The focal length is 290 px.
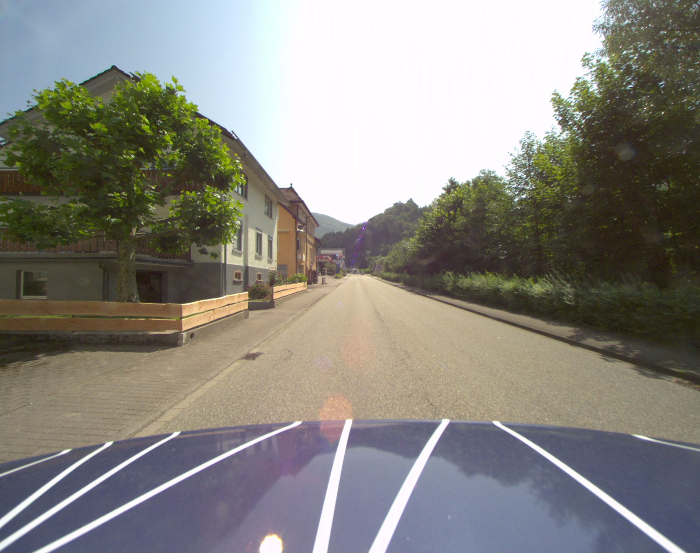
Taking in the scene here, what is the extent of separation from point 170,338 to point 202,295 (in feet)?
23.2

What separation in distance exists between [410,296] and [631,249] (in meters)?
12.5

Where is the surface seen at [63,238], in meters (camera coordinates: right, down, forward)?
(-6.75, -0.89, 6.72)

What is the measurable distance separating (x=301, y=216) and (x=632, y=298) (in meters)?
27.3

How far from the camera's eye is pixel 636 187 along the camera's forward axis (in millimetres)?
10359

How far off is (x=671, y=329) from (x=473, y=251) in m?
15.6

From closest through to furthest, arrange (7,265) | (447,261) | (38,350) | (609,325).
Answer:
(38,350), (609,325), (7,265), (447,261)

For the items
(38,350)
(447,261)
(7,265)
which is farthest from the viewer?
(447,261)

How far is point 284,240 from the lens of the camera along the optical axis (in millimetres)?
28551

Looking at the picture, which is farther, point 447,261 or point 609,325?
point 447,261

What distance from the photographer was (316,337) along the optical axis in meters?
7.68

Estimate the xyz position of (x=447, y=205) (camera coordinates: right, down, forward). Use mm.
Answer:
(8583, -6180, 25212)

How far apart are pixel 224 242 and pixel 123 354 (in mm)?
3520

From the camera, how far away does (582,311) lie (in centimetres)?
795

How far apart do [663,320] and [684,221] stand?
468 centimetres

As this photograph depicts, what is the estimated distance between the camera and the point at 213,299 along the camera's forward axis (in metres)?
12.9

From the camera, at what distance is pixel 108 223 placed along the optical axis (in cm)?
591

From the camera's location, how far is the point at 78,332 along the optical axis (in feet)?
18.3

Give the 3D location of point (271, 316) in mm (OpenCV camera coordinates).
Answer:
(-3094, 1560, 11277)

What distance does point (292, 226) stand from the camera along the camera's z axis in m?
27.9

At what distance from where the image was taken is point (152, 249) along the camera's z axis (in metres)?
9.15

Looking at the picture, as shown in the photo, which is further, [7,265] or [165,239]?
[7,265]

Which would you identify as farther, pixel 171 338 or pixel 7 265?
pixel 7 265
